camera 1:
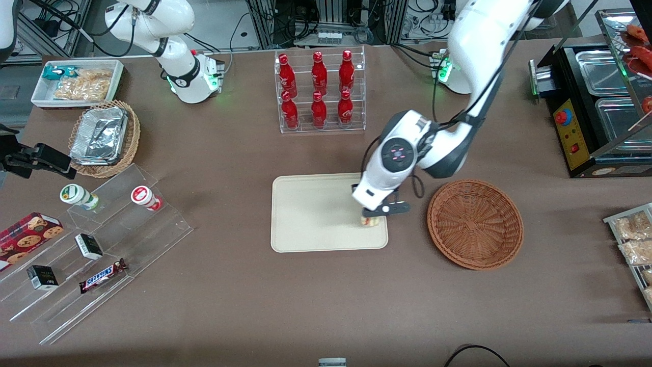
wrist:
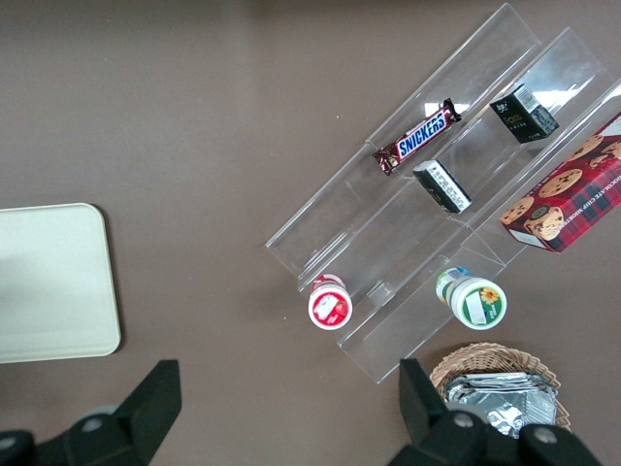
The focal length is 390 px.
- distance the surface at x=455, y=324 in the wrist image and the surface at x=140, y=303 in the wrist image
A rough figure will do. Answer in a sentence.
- Between the surface at x=455, y=324 in the wrist image and the surface at x=140, y=303 in the wrist image, the distance is 21 in.
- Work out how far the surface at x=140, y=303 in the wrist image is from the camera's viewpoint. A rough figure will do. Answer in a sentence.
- The distance between the lens and the surface at x=140, y=303 in the wrist image is 25 in.
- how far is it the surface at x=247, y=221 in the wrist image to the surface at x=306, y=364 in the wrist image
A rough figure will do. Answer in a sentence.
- The surface at x=247, y=221 in the wrist image and the surface at x=306, y=364 in the wrist image sit about 10 in from each other.
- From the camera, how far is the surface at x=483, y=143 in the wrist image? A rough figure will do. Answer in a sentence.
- The surface at x=483, y=143 in the wrist image has a depth from the camera of 24 in.
